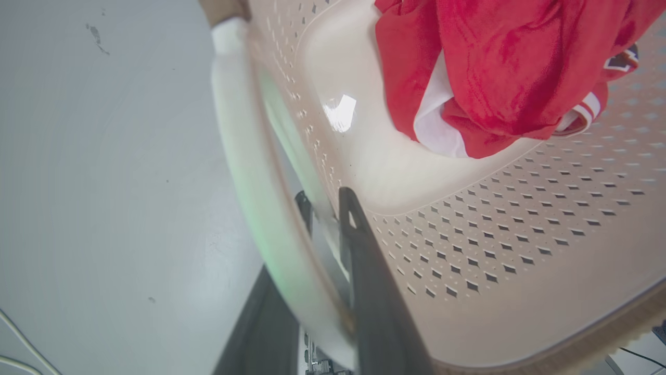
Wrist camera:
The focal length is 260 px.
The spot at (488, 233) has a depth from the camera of 215 mm.
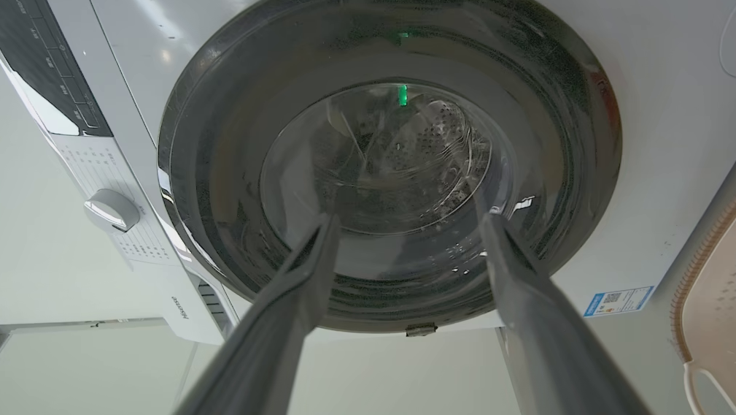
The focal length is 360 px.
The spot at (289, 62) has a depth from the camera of 305 mm.
